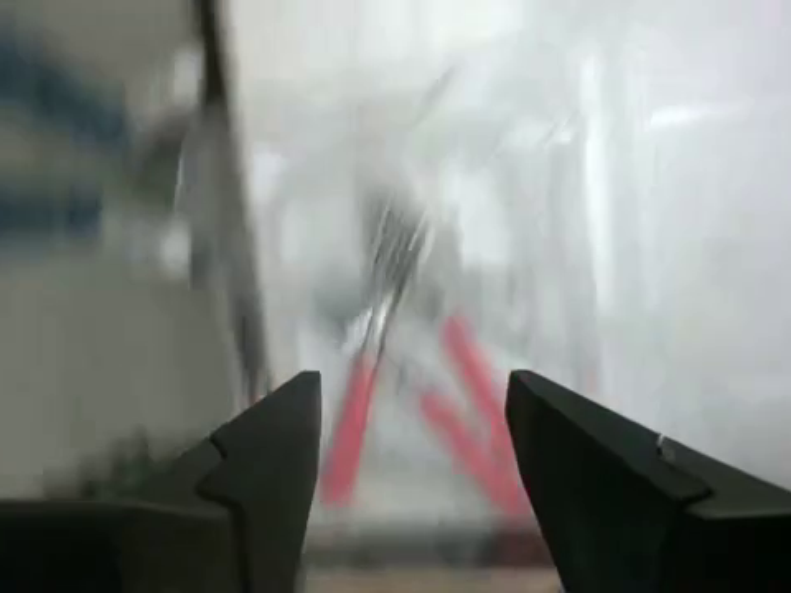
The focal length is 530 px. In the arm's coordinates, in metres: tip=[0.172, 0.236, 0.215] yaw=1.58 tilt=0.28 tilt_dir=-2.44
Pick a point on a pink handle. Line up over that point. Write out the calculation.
Pink handle: at (346, 445)
Spot straight below the gripper: (445, 279)
Gap right in the picture ≈ -0.060 m
Gap up in the picture ≈ -0.110 m
Picture right, in the arm's axes = (cos(yaw), sin(yaw)) = (cos(1.58), sin(1.58)) = (-0.009, 1.000)
Picture up, in the arm's axes = (-sin(yaw), cos(yaw)) = (-1.000, -0.009)
Move = gap right * picture right + gap up * picture up = -0.060 * (-0.009, 1.000) + (-0.110) * (-1.000, -0.009) = (0.111, -0.059) m
Goal = tip + move = (0.172, 0.236) + (0.111, -0.059) = (0.283, 0.177) m
Distance to move = sqrt(0.111^2 + (-0.059)^2) = 0.126 m
Lined up before the move (within 0.02 m)? 0.126 >= 0.02, so no
